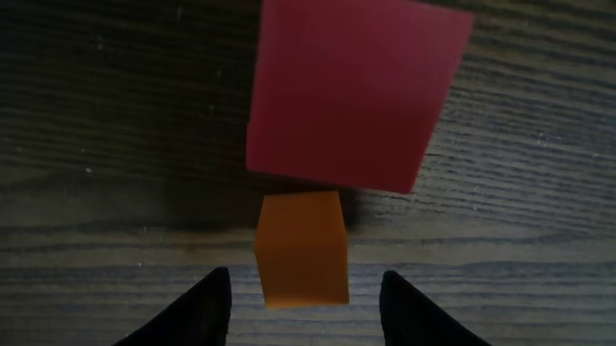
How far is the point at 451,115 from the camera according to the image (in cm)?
9.6

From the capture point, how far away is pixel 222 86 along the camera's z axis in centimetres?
9.2

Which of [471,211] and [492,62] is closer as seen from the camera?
[492,62]

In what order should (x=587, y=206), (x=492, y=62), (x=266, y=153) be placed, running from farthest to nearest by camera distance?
(x=587, y=206)
(x=492, y=62)
(x=266, y=153)

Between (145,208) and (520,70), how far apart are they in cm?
12.7

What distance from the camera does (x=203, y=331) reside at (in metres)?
0.079

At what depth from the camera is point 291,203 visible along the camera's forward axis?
102 millimetres

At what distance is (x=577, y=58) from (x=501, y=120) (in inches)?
0.96

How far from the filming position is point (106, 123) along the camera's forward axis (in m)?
0.097

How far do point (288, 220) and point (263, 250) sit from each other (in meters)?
0.013

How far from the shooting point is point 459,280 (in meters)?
0.124

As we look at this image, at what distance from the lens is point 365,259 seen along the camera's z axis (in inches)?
4.73

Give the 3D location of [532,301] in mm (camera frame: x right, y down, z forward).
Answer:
(97, 54, 130)

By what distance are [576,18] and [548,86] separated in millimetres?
18

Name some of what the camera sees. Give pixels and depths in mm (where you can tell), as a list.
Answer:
- bigger-looking red cube (356, 91)
- orange cube (302, 247): 85 mm

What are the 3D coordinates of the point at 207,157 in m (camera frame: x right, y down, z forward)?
(-0.031, -0.005, 0.102)

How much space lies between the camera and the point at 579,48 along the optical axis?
3.43 inches
